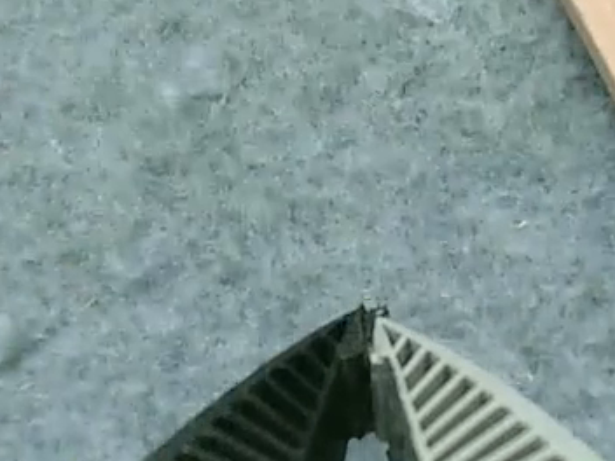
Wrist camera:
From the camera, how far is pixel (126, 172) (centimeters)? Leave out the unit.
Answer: 15.5
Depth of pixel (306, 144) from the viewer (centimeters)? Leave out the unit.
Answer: 14.5
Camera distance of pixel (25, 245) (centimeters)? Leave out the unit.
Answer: 16.0
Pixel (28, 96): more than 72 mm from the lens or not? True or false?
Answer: true
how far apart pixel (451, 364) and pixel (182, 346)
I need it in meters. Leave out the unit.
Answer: 0.058
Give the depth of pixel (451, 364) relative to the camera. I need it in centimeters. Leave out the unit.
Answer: 11.0
